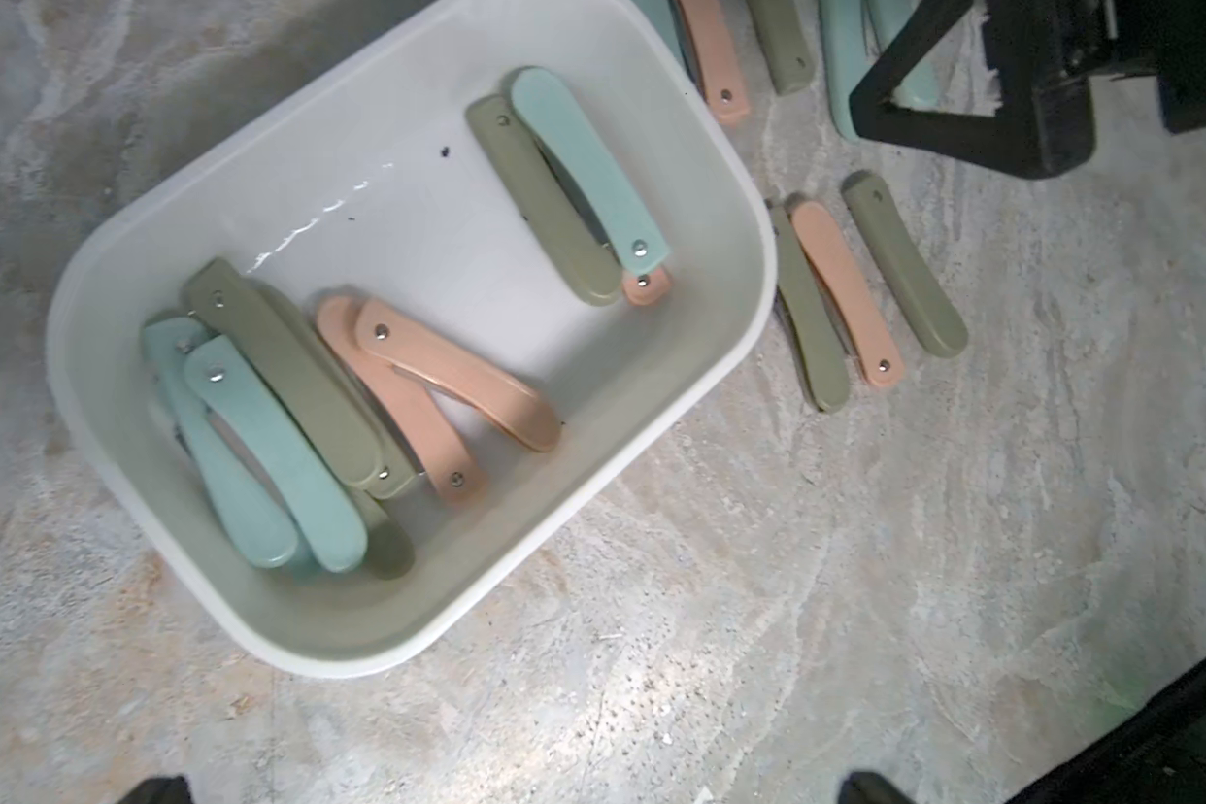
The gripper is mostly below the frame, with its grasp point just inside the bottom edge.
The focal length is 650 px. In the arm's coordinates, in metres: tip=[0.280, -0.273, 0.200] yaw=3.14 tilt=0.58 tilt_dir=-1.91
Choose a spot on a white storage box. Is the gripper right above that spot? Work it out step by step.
White storage box: pixel (415, 190)
Spot straight below the gripper: (427, 627)
Error right in the picture ~ -0.001 m
Error up in the picture ~ 0.165 m
Picture right, in the arm's axes = (cos(yaw), sin(yaw)) = (cos(3.14), sin(3.14)) = (-1.000, 0.002)
Picture up, in the arm's axes = (-sin(yaw), cos(yaw)) = (-0.002, -1.000)
Move = error right * picture right + error up * picture up = -0.001 * (-1.000, 0.002) + 0.165 * (-0.002, -1.000) = (0.001, -0.165) m
Target = tip + move = (0.280, -0.273) + (0.001, -0.165) = (0.281, -0.438) m
Distance to move = sqrt(0.001**2 + (-0.165)**2) = 0.165 m
Lined up (within 0.02 m)? 0.165 >= 0.02, so no
